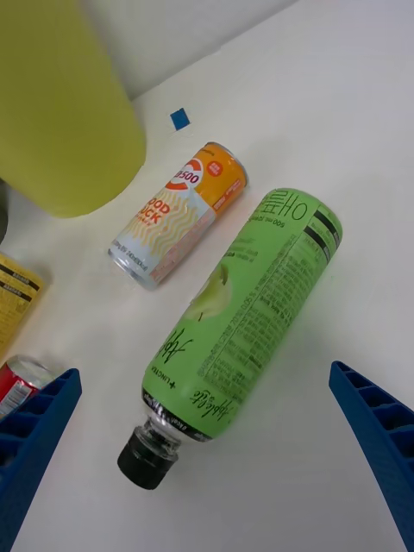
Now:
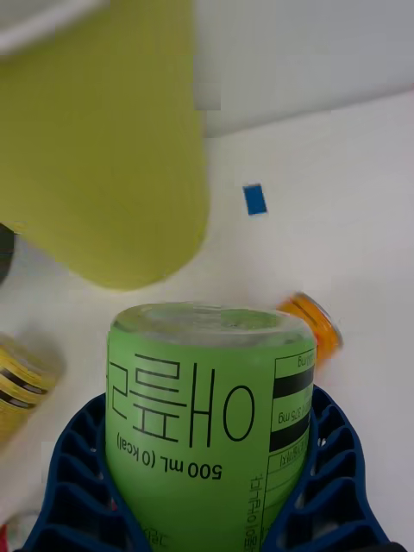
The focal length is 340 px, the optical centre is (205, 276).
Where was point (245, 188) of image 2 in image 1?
[171, 115]
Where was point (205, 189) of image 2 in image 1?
[129, 112]
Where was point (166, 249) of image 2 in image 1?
[106, 159]
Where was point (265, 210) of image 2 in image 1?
[188, 123]
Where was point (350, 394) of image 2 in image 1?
hidden
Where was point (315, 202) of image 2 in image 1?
[226, 102]
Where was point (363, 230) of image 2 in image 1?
[266, 105]
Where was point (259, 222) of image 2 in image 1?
[185, 131]
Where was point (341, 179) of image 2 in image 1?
[245, 80]
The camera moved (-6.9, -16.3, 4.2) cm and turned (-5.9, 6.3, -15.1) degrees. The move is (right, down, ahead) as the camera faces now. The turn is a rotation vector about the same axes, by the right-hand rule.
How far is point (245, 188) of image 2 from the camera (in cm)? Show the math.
Match in image 1: (171, 115)
Lens distortion: small
Corrected for the turn = (171, 115) rotated by (5.9, -6.3, 15.1) degrees = (181, 59)
Parallax in y = 59 - 188 = -129 px
Pixels from centre = 59 - 276 = -217 px
Depth = (focal length * move down - pixels from centre * move ahead) / parallax = (340 * (-16.3) - (-217) * 4.2) / (-129) = (-5542 - (-911.4)) / (-129) = -4630.6 / (-129) = 35.9 cm
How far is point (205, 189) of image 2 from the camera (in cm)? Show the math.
Match in image 1: (129, 112)
Lens distortion: small
Corrected for the turn = (129, 112) rotated by (5.9, -6.3, 15.1) degrees = (138, 41)
Parallax in y = 41 - 189 = -148 px
Pixels from centre = 41 - 276 = -235 px
Depth = (focal length * move down - pixels from centre * move ahead) / parallax = (340 * (-16.3) - (-235) * 4.2) / (-148) = (-5542 - (-987)) / (-148) = -4555 / (-148) = 30.8 cm
